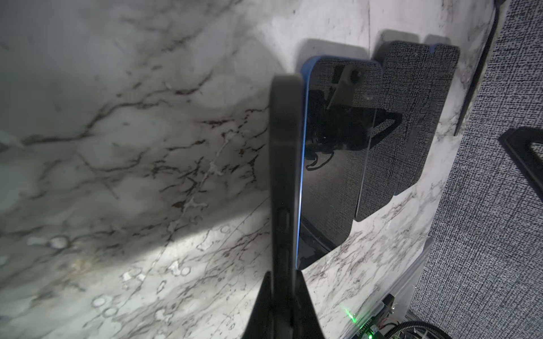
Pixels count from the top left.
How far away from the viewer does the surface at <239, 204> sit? It's about 0.110 m away.
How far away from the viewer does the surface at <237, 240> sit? It's about 0.118 m away.
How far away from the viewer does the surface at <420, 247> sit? It's about 0.431 m away.
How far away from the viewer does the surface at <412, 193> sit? It's about 0.279 m away.
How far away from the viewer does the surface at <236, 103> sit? It's about 0.091 m away.
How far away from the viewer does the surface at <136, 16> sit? It's about 0.063 m away.
